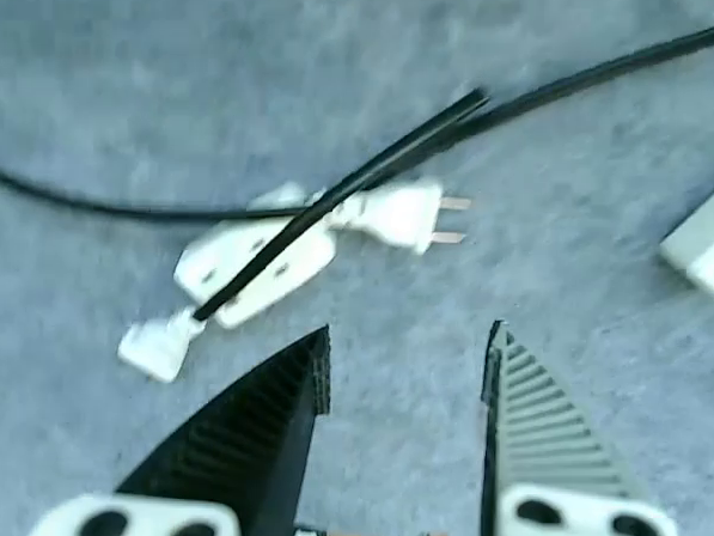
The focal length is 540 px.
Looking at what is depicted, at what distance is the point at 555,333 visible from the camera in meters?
0.21

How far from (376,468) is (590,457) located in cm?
17.2

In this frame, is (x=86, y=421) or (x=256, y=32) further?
(x=86, y=421)

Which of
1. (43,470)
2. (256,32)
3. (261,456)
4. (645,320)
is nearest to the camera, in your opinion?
(261,456)

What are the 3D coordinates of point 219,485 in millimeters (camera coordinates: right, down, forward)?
(-21, 34, 84)

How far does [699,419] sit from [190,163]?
231 millimetres

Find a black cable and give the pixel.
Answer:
(553, 92)

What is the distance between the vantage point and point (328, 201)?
0.17 metres

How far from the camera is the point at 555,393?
0.10 meters

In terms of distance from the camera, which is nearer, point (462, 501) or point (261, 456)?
point (261, 456)

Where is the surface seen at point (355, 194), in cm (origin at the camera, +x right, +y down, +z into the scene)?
(0.0, -2.4, 17.6)

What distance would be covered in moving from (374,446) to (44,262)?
0.15 meters

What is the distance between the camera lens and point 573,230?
0.19m

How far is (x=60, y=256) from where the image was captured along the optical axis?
19.8cm

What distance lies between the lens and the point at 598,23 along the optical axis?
0.16 m

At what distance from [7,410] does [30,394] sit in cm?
1.6

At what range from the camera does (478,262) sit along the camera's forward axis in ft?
0.65

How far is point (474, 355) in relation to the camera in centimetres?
21.9
